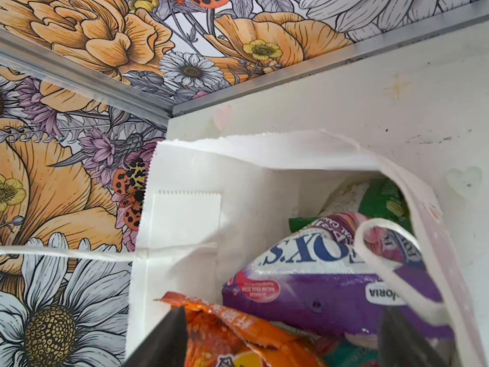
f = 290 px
[INFO] tool-frame move to the orange packet at (x=248, y=356): 1.5 cm to the left, then 5.2 cm down, then 2.2 cm forward.
